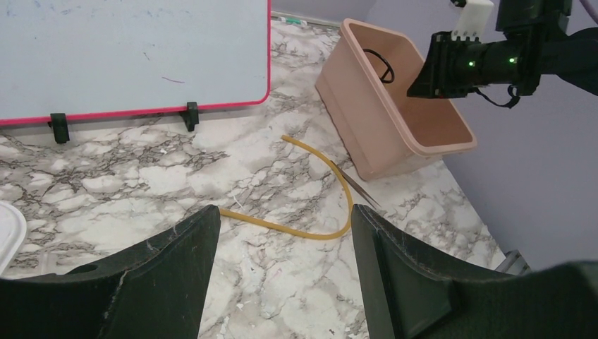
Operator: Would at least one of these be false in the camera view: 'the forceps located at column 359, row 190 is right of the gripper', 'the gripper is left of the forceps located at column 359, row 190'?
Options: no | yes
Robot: no
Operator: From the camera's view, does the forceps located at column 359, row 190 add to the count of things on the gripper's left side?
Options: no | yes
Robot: no
